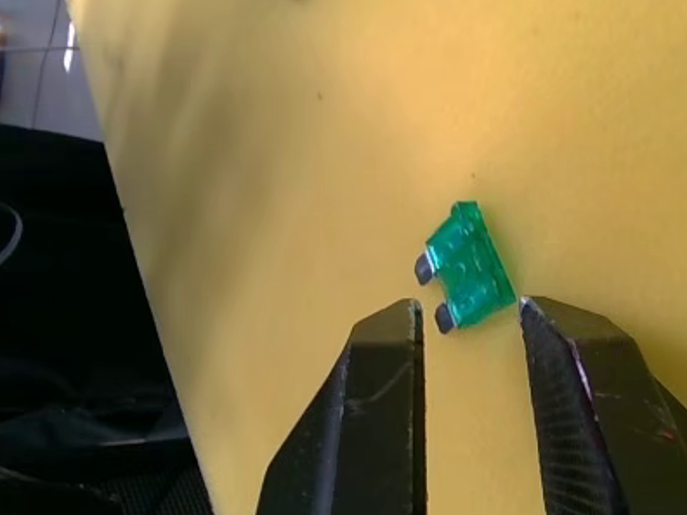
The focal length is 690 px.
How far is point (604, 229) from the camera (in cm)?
9.6
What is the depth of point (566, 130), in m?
0.102
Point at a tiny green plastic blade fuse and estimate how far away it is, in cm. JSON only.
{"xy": [471, 267], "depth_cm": 11.3}
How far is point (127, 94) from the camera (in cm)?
27.0
